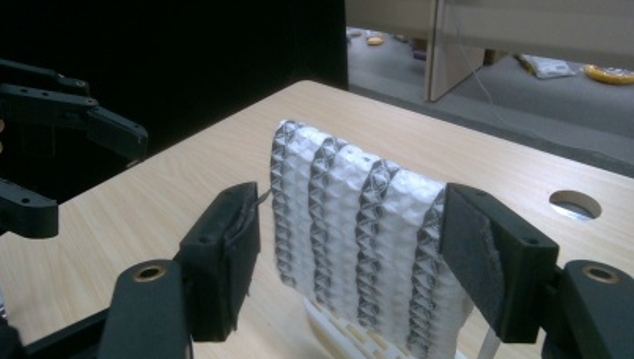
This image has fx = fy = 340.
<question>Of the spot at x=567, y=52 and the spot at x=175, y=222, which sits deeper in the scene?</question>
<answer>The spot at x=567, y=52</answer>
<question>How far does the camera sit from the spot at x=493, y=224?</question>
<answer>7.8 centimetres</answer>
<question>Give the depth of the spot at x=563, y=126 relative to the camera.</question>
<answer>153.8 centimetres</answer>
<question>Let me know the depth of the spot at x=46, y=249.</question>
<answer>43.9 centimetres</answer>
